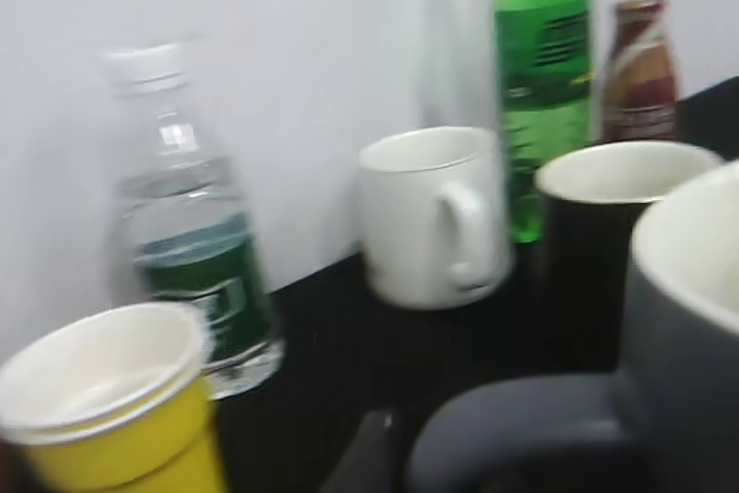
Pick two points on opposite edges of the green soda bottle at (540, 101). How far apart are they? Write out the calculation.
Physical size ≈ 5.2 cm
Endpoints: (503, 103), (590, 100)
Apparent size = √((590 - 503)² + (103 - 100)²) = 87 px
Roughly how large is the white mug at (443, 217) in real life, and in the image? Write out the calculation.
Physical size ≈ 8.6 cm
Endpoints: (359, 226), (506, 211)
Apparent size = √((506 - 359)² + (226 - 211)²) = 148 px
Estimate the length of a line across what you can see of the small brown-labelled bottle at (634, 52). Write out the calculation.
Physical size ≈ 3.8 cm
Endpoints: (611, 52), (670, 52)
Apparent size = 670 - 611 = 59 px
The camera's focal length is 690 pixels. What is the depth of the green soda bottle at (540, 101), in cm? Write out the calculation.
Distance = focal length × physical size / apparent size = 690 × 5.2 / 87 = 41.2 cm
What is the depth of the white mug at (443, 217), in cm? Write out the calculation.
Distance = focal length × physical size / apparent size = 690 × 8.6 / 148 = 40.1 cm
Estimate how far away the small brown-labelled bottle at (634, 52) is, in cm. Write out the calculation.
Distance = focal length × physical size / apparent size = 690 × 3.8 / 59 = 44.4 cm
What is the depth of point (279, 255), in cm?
44.3
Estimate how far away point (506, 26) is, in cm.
39.9
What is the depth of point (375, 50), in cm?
45.6
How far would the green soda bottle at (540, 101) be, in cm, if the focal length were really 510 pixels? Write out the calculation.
Distance = focal length × physical size / apparent size = 510 × 5.2 / 87 = 30.5 cm
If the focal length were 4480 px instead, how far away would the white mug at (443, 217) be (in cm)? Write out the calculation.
Distance = focal length × physical size / apparent size = 4480 × 8.6 / 148 = 260.3 cm
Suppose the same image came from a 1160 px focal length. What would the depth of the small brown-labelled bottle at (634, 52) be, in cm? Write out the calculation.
Distance = focal length × physical size / apparent size = 1160 × 3.8 / 59 = 74.7 cm
